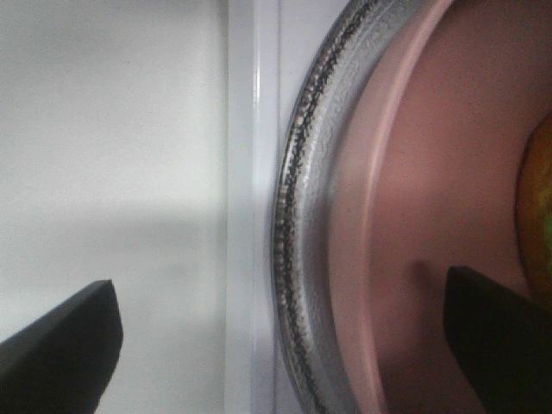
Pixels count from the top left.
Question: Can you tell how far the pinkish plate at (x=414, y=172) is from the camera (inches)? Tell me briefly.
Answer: Depth: 5.6 in.

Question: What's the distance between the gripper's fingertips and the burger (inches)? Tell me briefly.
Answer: Something like 3.7 in.

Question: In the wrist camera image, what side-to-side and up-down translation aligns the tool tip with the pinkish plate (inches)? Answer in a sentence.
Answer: Move 1.8 in to the right and 1.1 in up to align with the pinkish plate.

